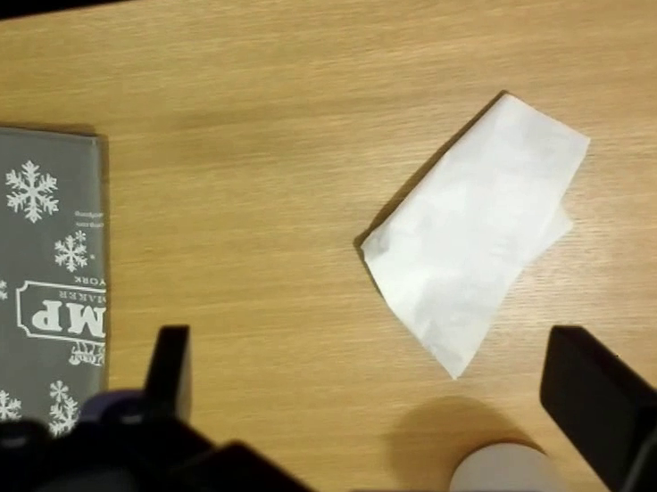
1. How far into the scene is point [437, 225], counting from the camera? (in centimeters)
46.4cm
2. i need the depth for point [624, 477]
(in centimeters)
13.2cm
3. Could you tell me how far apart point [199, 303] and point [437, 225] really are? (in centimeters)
17.7cm
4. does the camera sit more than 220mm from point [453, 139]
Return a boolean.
true
